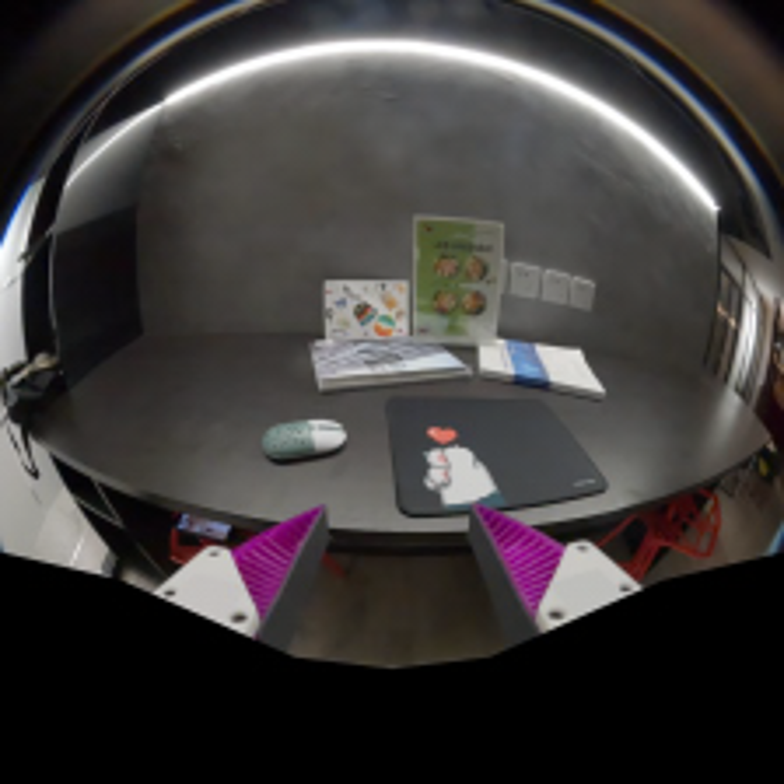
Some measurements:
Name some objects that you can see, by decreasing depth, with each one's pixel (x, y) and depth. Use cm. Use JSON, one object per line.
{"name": "white wall socket", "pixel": [554, 285], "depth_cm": 73.9}
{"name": "white wall socket", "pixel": [582, 288], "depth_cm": 73.8}
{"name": "white wall socket", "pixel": [526, 278], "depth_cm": 73.4}
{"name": "white illustrated card", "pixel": [355, 309], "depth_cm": 73.0}
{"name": "green menu sign", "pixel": [456, 260], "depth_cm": 65.3}
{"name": "white book with blue band", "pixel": [561, 369], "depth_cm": 63.1}
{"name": "gray book", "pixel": [337, 362], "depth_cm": 60.3}
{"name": "black mouse pad", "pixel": [449, 456], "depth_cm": 38.2}
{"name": "green and white computer mouse", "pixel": [295, 439], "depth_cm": 35.7}

